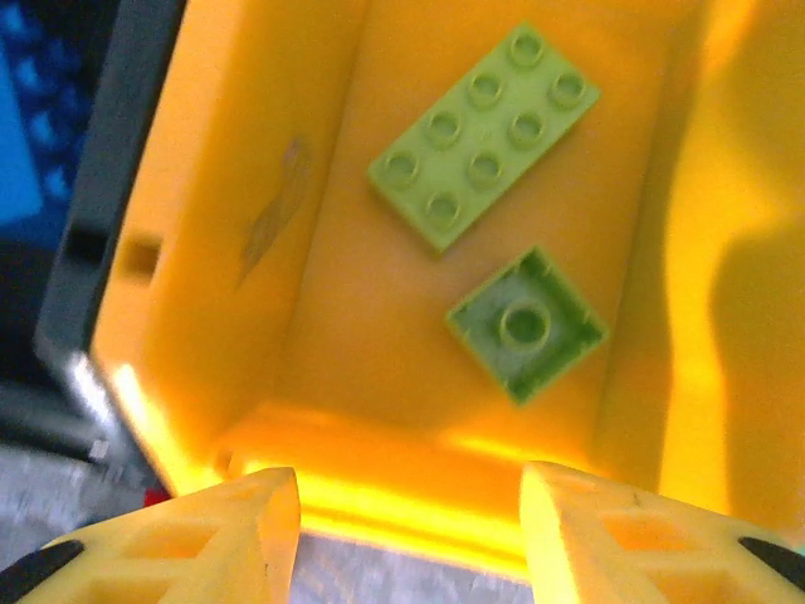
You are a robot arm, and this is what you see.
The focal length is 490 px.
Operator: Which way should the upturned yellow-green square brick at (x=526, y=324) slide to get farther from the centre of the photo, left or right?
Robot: right
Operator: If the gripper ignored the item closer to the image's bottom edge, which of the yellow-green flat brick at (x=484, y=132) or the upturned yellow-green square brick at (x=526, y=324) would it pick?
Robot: the yellow-green flat brick
